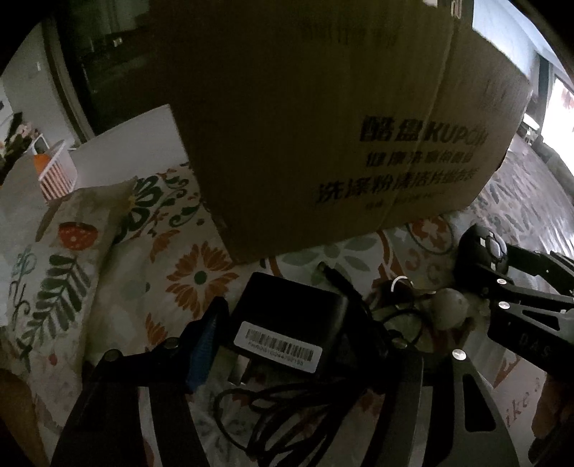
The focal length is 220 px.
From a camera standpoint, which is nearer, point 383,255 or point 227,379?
point 227,379

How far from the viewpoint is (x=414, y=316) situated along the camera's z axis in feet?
0.39

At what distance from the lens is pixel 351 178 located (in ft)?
0.32

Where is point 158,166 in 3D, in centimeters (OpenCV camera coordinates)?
(-15.0, -9.3, 22.1)

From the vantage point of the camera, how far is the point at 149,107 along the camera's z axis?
1.288 ft

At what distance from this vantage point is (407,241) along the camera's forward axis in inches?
5.94

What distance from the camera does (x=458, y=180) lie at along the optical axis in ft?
0.39

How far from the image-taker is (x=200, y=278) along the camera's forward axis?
14.2cm

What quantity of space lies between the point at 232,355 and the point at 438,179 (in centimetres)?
16.9

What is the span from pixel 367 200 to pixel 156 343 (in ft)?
0.52

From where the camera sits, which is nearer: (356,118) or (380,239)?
(356,118)

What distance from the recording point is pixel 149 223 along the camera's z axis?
6.79 inches

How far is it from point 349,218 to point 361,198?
0.057 feet

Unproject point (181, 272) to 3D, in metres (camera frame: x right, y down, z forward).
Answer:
(-0.074, 0.020, 0.146)

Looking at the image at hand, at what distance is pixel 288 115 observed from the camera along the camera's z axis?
0.07m

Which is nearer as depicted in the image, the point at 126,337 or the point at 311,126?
the point at 311,126

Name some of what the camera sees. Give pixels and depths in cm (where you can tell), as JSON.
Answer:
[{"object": "big cardboard box", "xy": [323, 125], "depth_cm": 7.2}, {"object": "black power adapter", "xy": [287, 323], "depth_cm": 9.4}, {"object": "thin cord", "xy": [287, 402]}]

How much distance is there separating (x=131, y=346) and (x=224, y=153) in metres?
0.14
